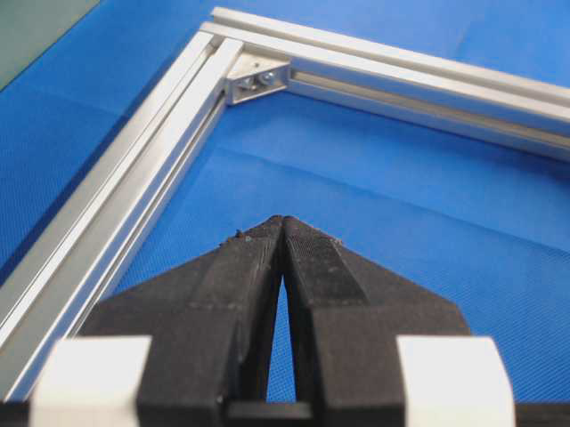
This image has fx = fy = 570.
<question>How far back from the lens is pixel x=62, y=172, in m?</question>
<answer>0.287</answer>
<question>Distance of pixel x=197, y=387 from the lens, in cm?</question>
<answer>6.4</answer>
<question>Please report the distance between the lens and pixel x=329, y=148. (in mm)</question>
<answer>309</answer>
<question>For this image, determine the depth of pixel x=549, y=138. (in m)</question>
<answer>0.309</answer>
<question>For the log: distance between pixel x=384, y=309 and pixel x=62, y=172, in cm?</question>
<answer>24.5</answer>
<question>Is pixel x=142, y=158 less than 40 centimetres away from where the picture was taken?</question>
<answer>yes</answer>
